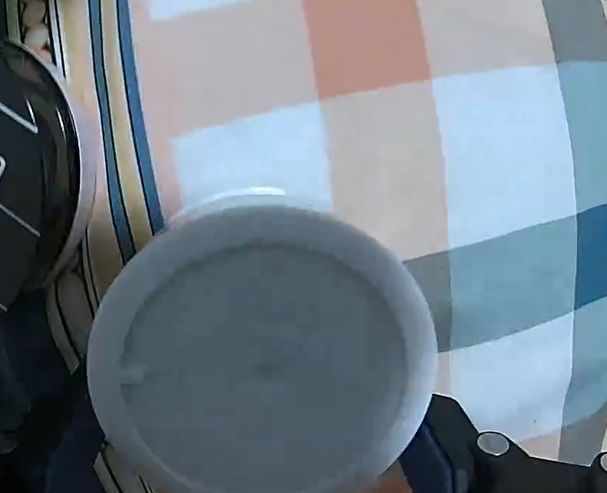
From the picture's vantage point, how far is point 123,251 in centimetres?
9.7

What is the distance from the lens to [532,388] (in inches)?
4.59

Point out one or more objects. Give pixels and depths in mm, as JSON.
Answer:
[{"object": "white jar", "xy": [259, 359], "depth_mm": 68}]

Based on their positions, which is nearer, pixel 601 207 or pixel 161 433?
pixel 161 433

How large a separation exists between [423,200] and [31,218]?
0.084m

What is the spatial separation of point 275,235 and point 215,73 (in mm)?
49

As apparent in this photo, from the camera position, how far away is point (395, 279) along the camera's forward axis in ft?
0.221

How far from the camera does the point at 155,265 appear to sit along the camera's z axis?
6.2 cm

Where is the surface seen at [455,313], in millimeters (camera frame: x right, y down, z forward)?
(39, 17, 110)

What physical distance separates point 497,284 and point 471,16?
2.71 inches

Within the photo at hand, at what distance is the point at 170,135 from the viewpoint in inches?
3.70

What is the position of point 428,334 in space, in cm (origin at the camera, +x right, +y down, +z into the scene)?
(2.1, 1.4, 7.1)

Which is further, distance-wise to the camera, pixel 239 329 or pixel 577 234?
pixel 577 234

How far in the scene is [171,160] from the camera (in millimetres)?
95

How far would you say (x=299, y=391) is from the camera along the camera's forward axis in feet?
0.229

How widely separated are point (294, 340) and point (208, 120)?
0.053 metres

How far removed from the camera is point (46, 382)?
99 millimetres

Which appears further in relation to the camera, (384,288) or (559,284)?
(559,284)
